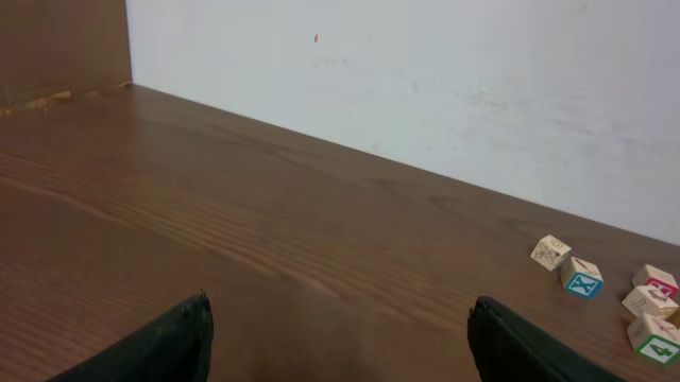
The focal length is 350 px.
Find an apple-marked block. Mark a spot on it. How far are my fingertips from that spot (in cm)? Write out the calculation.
Where the fingertips would meet: at (338, 314), depth ≈ 9.5 cm
Apple-marked block: at (550, 250), depth ≈ 42.9 cm
Ahead = object depth − fingertip depth = 42.9 − 9.5 = 33.4 cm
Right of the fingertips ≈ 26.2 cm
Down from the fingertips ≈ 4.0 cm
Total distance = √(ahead² + right² + down²) = √(33.4² + 26.2² + 4.0²) = 42.6 cm
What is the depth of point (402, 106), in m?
0.58
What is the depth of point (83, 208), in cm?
35.1
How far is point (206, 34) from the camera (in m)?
0.60
